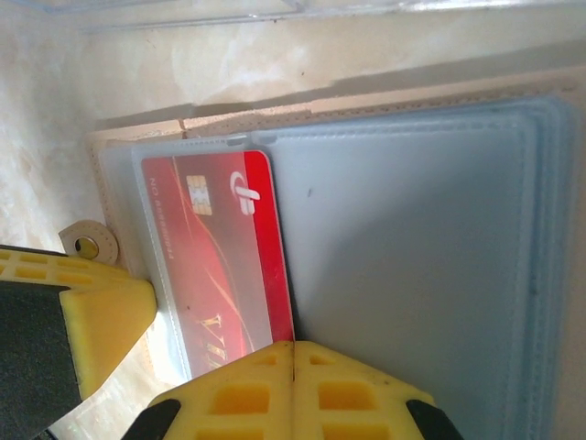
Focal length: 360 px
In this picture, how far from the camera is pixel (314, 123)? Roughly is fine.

8 centimetres

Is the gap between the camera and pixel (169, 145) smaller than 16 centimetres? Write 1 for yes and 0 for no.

1

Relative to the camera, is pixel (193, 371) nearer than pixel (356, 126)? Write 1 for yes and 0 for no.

0

